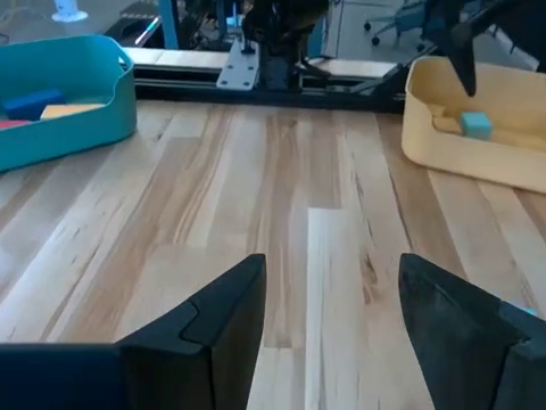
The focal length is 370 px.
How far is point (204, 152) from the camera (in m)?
0.420
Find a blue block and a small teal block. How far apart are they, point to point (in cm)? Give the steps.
Blue block: pixel (23, 107), depth ≈ 41.6 cm
Small teal block: pixel (476, 124), depth ≈ 43.5 cm
Gap in the image plane ≈ 52.4 cm
Depth gap = 43.5 − 41.6 = 1.9 cm
Total distance = √(gap in the image plane² + depth gap²) = √(52.4² + 1.9²) = 52.4 cm
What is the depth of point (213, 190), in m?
0.372
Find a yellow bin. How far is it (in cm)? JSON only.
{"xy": [523, 166], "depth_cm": 37.1}
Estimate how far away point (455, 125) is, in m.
0.448
